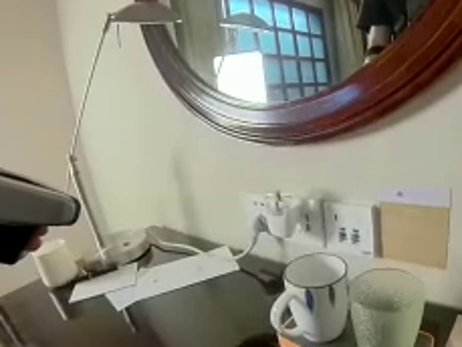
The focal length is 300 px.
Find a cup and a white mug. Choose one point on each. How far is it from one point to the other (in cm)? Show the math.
Cup: pixel (386, 297), depth ≈ 32.0 cm
White mug: pixel (313, 297), depth ≈ 32.7 cm
Offset across the image ≈ 8.2 cm
Depth offset = 32.7 - 32.0 = 0.7 cm
Total distance = sqrt(offset across the image^2 + depth offset^2) = sqrt(8.2^2 + 0.7^2) = 8.2 cm
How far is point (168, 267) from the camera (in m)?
0.655
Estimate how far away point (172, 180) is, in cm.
81.4
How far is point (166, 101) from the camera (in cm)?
72.2
